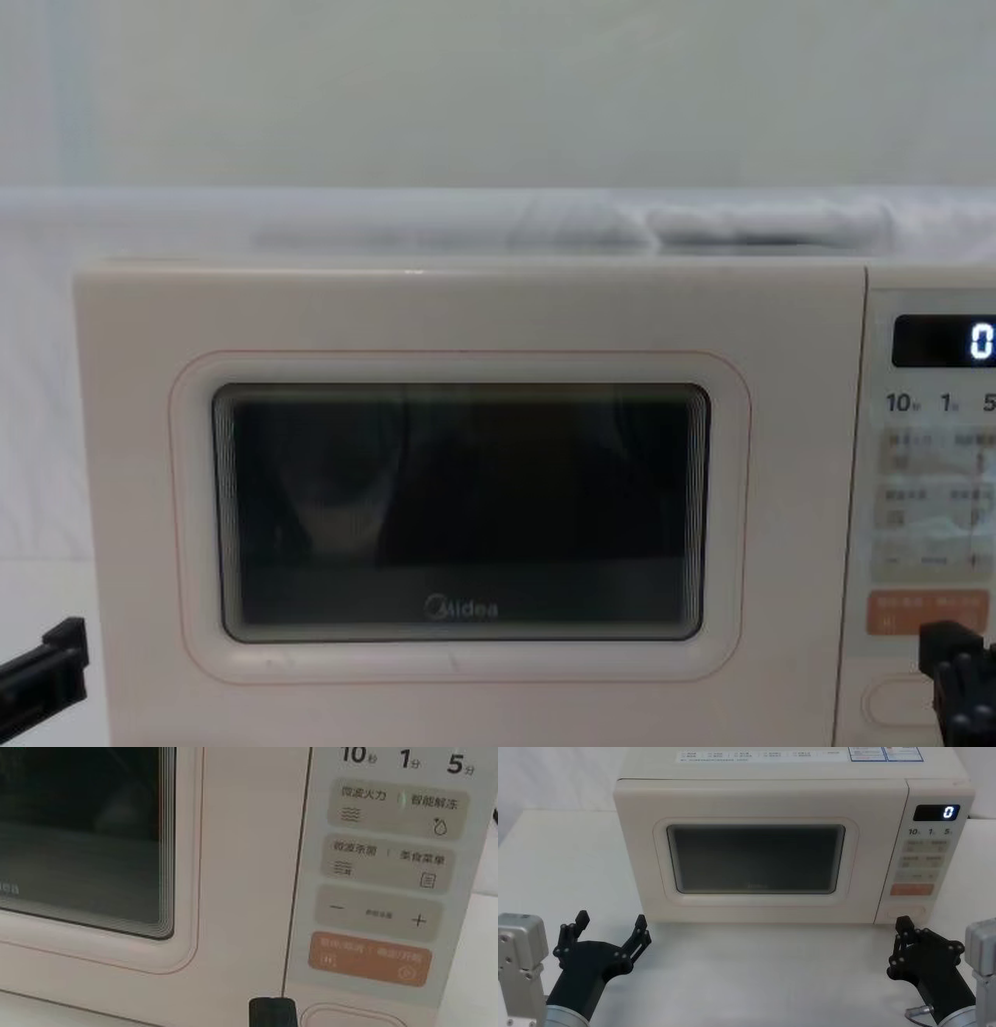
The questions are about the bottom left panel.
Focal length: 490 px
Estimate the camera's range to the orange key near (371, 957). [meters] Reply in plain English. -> The orange key near (371, 957) sits 0.245 m from the camera.
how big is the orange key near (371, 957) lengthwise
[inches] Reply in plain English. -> Along its longest axis, the orange key near (371, 957) measures 2.3 in.
